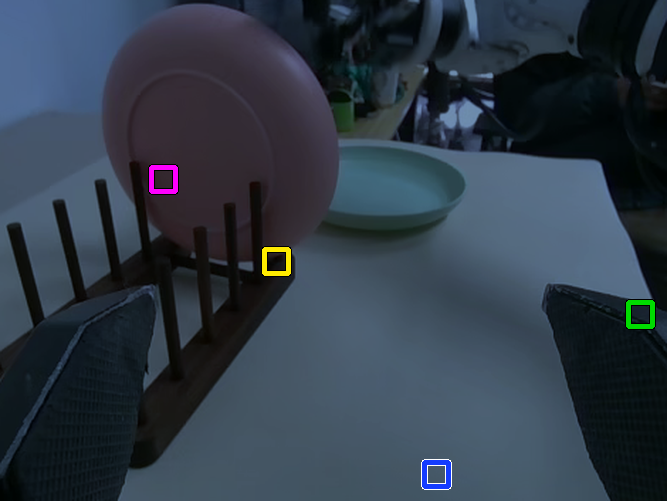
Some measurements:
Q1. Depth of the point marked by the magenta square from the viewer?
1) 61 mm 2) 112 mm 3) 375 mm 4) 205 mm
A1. 3) 375 mm

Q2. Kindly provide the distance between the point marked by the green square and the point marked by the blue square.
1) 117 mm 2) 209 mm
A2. 2) 209 mm

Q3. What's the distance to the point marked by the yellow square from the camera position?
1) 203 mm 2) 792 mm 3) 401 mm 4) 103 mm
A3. 3) 401 mm

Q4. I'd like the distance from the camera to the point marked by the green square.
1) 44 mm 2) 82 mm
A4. 2) 82 mm

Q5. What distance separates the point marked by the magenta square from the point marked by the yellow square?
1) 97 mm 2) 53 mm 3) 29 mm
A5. 1) 97 mm

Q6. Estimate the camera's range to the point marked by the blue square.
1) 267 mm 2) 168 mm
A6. 1) 267 mm

